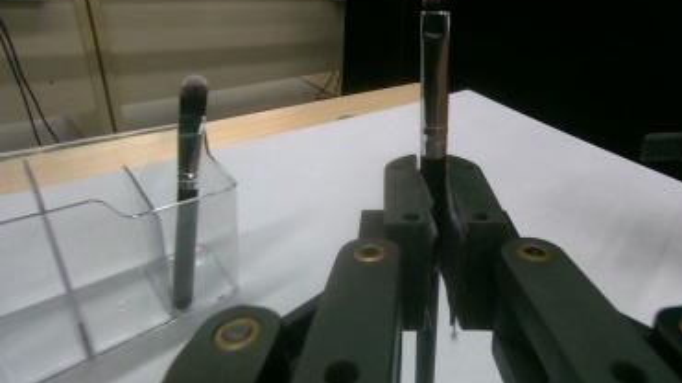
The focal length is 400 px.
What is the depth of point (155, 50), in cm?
133.9
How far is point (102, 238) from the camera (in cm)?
18.2
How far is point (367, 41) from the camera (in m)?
1.470
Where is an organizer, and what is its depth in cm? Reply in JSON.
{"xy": [91, 208], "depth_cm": 17.4}
